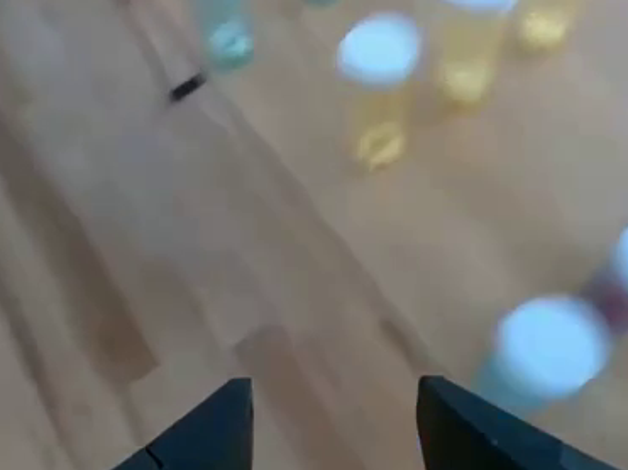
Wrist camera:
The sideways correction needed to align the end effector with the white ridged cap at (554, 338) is 0.06 m to the right.
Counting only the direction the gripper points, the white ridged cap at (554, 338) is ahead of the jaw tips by 0.04 m.
